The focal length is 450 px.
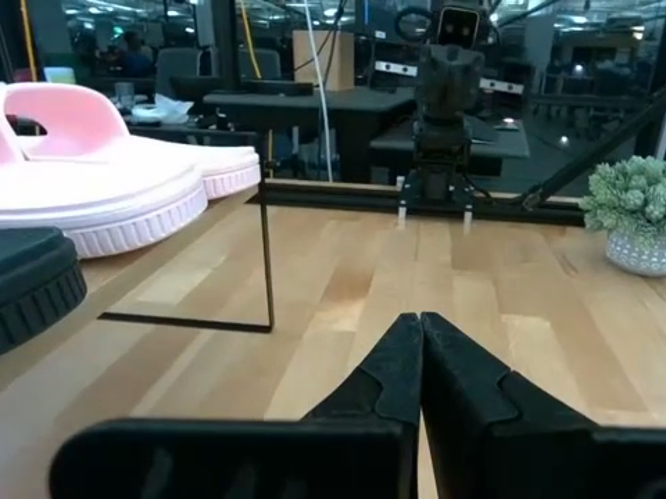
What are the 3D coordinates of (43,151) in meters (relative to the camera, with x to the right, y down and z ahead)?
(-0.181, -0.062, 0.301)

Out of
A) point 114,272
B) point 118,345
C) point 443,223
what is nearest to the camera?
point 114,272

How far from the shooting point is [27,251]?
0.490 feet

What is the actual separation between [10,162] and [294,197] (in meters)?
0.517

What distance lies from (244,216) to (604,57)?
2.324 meters

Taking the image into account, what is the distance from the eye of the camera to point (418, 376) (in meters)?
0.071

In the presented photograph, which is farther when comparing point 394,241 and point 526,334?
point 394,241

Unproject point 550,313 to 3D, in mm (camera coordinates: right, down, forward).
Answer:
(225, 67, 444)

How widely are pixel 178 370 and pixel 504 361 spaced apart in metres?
0.272

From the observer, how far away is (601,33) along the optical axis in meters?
2.158

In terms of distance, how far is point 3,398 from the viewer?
1.133ft

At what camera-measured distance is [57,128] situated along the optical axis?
0.310 meters

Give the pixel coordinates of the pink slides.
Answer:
(85, 167)

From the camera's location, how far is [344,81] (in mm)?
1260

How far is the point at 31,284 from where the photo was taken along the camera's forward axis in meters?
0.146

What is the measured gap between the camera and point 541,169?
0.826 m

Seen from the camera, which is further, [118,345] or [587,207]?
[587,207]

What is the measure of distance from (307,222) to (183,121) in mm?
1454
